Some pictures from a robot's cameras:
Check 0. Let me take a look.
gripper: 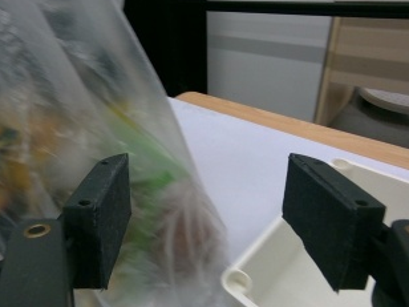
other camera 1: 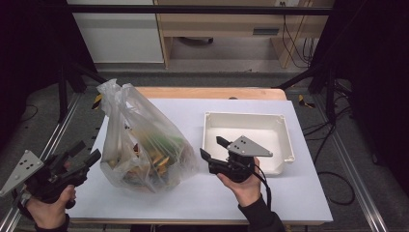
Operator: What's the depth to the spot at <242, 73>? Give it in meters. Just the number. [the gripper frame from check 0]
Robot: 1.66
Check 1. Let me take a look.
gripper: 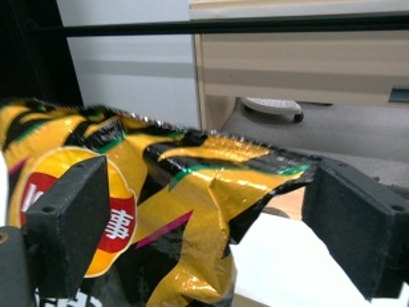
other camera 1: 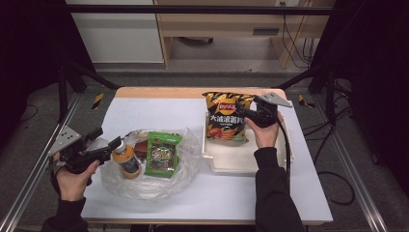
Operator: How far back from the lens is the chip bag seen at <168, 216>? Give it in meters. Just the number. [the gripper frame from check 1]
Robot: 0.10
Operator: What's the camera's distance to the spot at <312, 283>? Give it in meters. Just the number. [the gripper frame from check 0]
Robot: 0.27
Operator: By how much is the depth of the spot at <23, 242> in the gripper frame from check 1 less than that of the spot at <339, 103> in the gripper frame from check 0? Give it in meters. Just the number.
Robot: 1.68
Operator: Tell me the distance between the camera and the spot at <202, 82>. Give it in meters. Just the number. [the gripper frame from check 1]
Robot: 1.41
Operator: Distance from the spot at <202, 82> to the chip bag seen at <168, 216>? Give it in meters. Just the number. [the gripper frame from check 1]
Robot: 1.36
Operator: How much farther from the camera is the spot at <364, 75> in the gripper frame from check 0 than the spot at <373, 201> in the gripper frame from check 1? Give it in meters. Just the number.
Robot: 1.27
